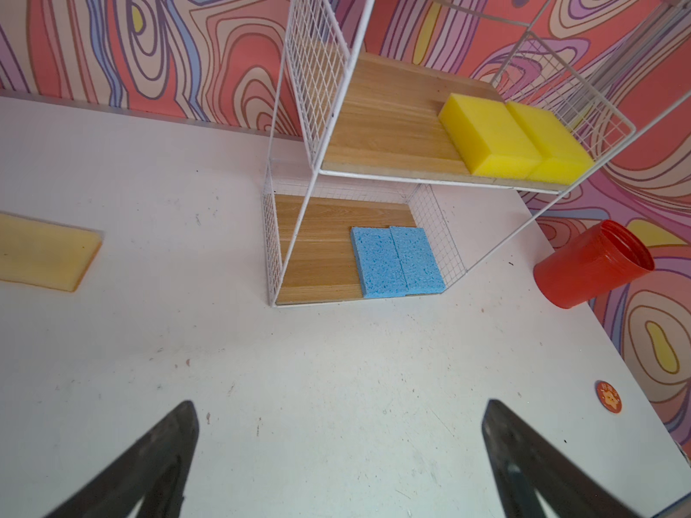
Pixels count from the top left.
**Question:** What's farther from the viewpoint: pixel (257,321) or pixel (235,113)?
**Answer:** It would be pixel (235,113).

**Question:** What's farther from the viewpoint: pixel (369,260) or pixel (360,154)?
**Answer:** It would be pixel (369,260).

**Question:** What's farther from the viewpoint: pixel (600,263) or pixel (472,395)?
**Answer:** It would be pixel (600,263).

